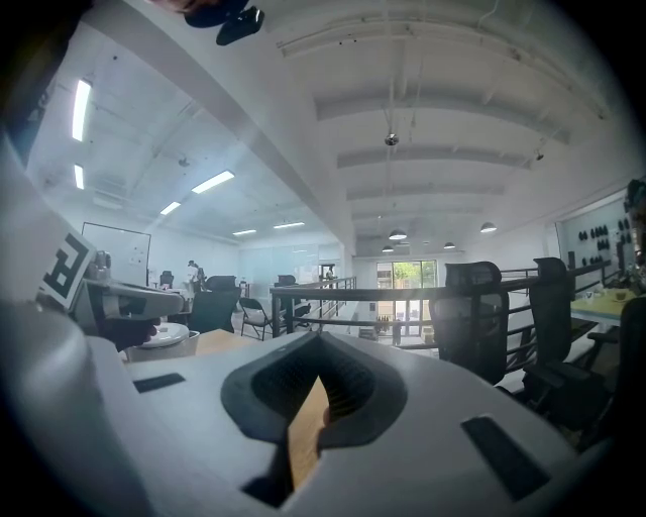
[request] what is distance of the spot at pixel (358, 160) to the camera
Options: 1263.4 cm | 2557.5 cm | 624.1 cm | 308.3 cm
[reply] 308.3 cm
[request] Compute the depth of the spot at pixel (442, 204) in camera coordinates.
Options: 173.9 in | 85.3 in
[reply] 173.9 in
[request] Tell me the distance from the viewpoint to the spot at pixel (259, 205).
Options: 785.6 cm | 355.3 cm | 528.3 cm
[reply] 528.3 cm
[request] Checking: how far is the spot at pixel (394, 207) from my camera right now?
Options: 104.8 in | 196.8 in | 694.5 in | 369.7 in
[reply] 196.8 in
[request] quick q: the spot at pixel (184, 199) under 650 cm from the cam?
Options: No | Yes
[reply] Yes
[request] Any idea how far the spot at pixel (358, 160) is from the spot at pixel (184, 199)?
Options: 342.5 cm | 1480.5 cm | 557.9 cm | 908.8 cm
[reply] 557.9 cm
